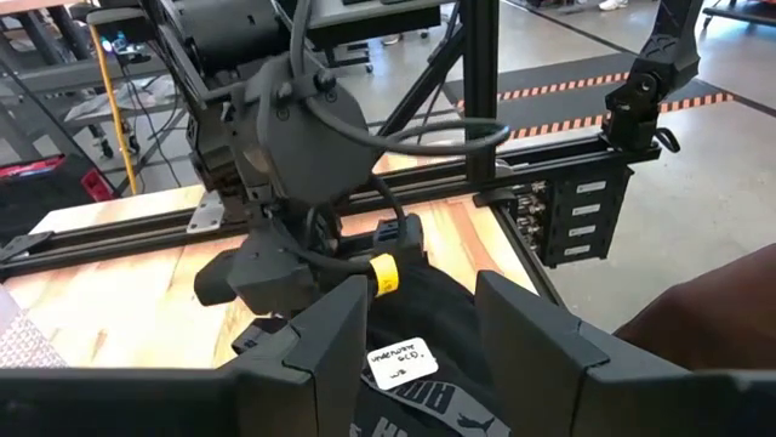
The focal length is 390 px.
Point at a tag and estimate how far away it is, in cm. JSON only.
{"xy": [400, 362], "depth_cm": 33.1}
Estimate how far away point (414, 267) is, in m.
0.451
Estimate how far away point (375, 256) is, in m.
0.278
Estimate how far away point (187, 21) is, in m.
0.235
